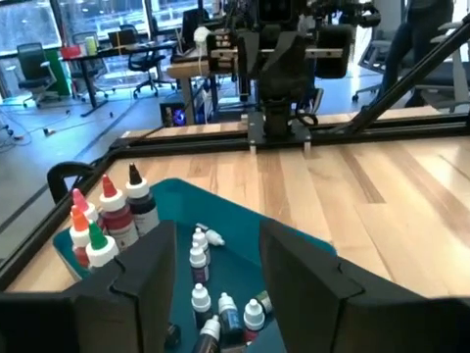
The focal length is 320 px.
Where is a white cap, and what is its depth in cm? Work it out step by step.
Pixel: (253, 313)
Opposite edges: (254, 299), (254, 329)
Apparent size = 329 − 299 = 30 px
Actual size ≈ 2.6 cm
Depth = focal length × actual size / apparent size = 320 × 2.6 / 30 = 27.7 cm
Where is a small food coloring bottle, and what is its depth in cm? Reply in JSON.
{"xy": [201, 299], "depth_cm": 29.2}
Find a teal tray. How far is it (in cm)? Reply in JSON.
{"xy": [190, 206], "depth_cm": 44.4}
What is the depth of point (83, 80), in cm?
458.8
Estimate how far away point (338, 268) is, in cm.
7.0
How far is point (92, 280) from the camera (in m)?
0.065
